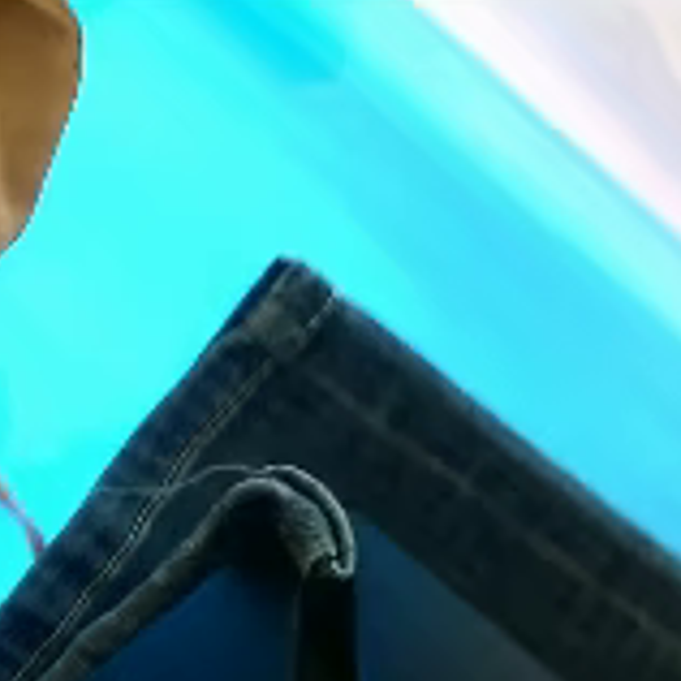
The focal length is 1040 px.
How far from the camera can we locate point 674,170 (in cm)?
40.3

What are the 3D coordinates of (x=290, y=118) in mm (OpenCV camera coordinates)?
(-17, -76, 355)

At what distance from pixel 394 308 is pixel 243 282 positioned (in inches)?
2.12

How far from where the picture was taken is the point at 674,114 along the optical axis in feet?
1.330

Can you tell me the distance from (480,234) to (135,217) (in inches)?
4.83

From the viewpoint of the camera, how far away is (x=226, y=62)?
13.76 inches

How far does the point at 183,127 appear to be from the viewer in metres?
0.343

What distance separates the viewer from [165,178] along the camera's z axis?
0.339 metres

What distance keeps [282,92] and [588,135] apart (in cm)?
11.9

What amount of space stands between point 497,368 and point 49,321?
0.511 ft

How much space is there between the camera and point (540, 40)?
1.277 feet

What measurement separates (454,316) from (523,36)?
0.109 metres

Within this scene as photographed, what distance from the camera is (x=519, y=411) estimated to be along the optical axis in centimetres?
37.3

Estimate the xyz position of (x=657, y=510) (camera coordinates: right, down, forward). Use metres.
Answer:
(0.118, 0.064, 0.388)

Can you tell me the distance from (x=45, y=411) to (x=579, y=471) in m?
0.190

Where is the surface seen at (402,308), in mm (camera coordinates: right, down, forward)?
(22, -11, 361)

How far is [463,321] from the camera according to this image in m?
0.368

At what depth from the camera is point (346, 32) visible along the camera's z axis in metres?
0.365
